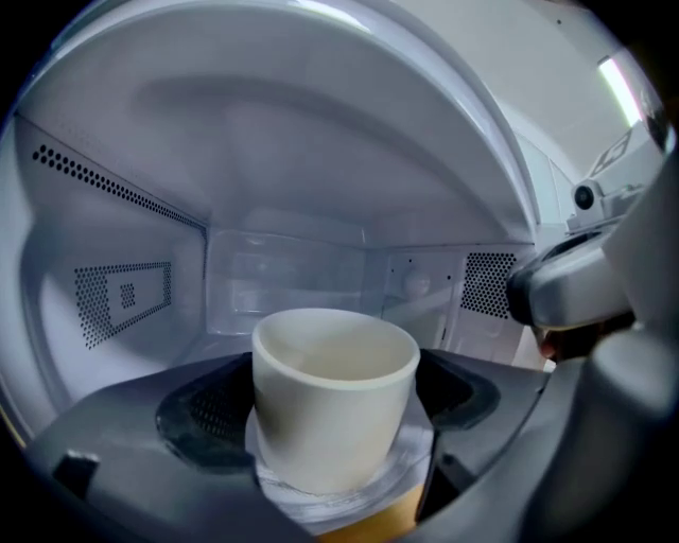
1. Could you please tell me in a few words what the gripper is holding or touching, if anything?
a white cup
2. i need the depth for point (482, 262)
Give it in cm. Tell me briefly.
It's about 12.5 cm away.
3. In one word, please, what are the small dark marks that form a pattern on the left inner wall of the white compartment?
holes
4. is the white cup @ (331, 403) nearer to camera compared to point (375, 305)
Yes.
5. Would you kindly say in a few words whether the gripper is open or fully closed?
partly open
